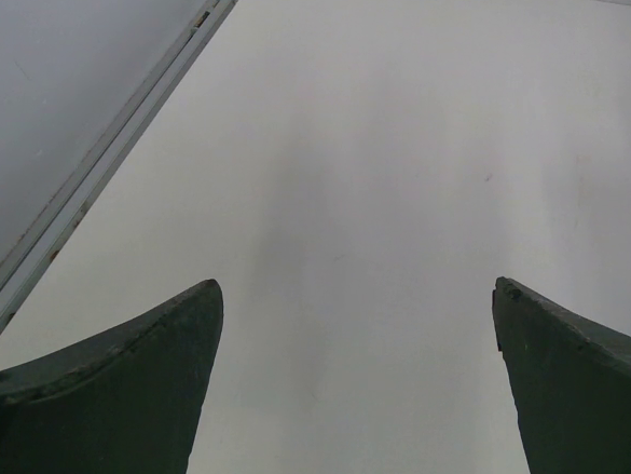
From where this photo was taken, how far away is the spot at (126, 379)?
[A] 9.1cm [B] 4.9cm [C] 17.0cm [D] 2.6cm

A

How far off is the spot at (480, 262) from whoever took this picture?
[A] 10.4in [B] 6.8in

A

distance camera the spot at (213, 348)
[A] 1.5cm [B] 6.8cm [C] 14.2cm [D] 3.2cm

C

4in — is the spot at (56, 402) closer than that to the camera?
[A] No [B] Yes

B

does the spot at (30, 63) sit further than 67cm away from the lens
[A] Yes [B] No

B

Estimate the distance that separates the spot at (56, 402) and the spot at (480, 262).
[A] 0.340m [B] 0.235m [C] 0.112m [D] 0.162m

B

